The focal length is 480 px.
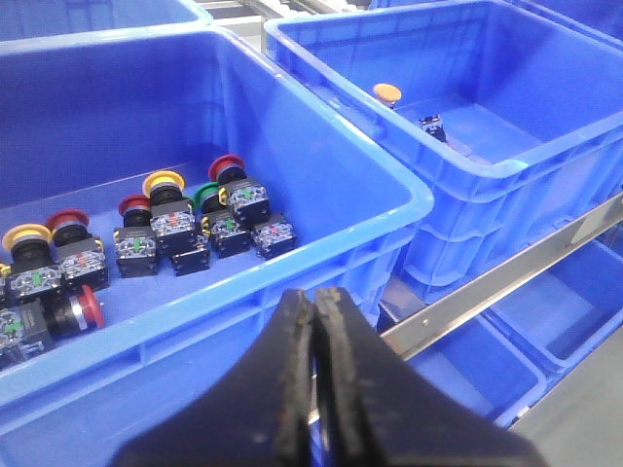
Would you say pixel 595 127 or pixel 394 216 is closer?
pixel 394 216

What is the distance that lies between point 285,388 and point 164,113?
0.484 metres

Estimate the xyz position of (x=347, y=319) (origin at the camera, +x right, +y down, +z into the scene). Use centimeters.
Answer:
(0.7, 2.2, 10.0)

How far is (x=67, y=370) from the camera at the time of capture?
0.667 feet

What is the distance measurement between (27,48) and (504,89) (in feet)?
2.147

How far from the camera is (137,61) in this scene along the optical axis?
1.512 ft

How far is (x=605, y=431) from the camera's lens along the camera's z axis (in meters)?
1.192

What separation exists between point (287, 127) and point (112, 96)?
0.175 meters

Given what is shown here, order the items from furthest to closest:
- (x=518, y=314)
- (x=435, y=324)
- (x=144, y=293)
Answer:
(x=518, y=314)
(x=435, y=324)
(x=144, y=293)

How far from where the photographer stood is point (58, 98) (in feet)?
1.432

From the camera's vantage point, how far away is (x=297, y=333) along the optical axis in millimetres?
95

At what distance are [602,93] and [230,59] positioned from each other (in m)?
0.503

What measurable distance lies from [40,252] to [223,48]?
258 millimetres

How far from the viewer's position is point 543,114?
28.66 inches

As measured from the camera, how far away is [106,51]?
1.436 ft

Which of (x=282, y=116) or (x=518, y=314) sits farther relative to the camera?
(x=518, y=314)

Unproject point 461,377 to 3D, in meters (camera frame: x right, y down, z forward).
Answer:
(0.320, 0.350, 1.033)

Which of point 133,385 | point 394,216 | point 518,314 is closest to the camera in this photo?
point 133,385

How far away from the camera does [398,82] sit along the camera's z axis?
710mm

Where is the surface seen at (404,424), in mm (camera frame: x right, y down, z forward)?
(12, 26, 61)

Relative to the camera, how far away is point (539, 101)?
72.7cm

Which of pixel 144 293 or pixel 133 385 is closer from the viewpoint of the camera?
pixel 133 385

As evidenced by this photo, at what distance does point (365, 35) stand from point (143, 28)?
11.17 inches
